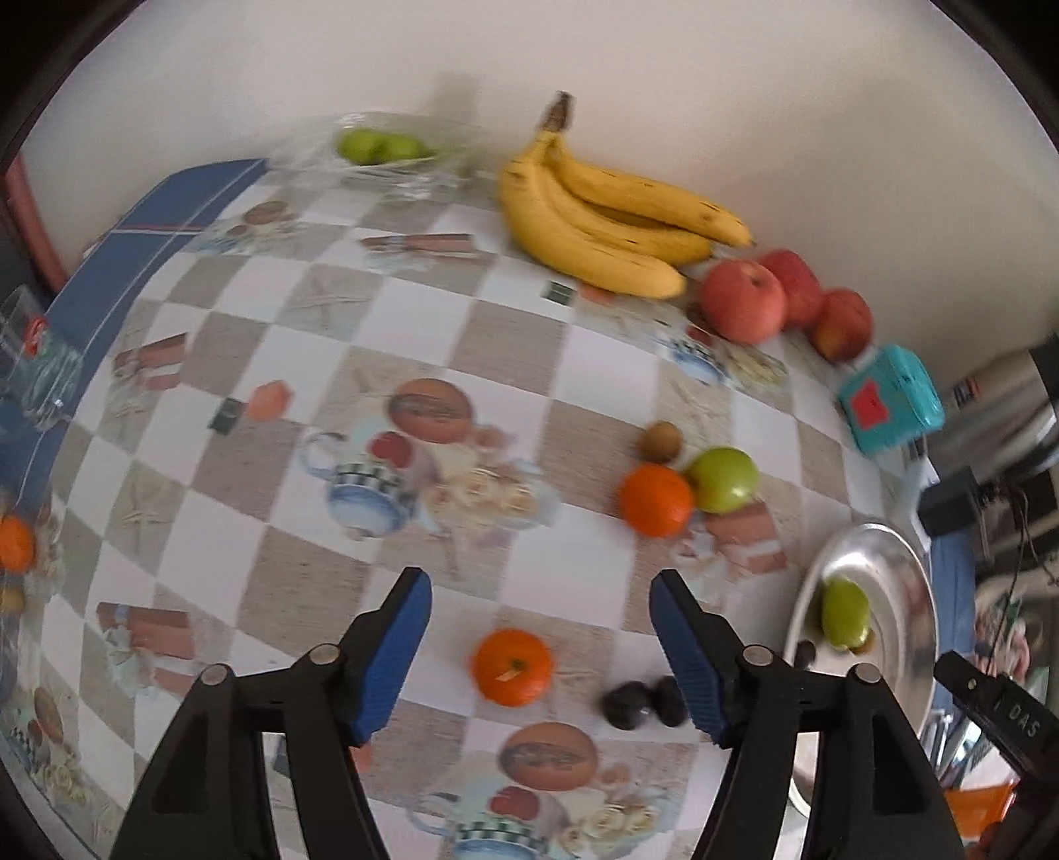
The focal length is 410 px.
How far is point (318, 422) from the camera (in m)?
0.21
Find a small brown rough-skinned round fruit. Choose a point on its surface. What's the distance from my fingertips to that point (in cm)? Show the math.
Where the fingertips would meet: pixel (535, 571), depth: about 13.1 cm
Small brown rough-skinned round fruit: pixel (660, 443), depth: about 22.2 cm
Ahead = object depth - fingertip depth = 22.2 - 13.1 = 9.1 cm
Right of the fingertips: about 7.0 cm
Down from the fingertips: about -4.7 cm
Total distance = sqrt(ahead^2 + right^2 + down^2) = sqrt(9.1^2 + 7.0^2 + (-4.7)^2) = 12.4 cm
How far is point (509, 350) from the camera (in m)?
0.25
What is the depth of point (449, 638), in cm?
18.3
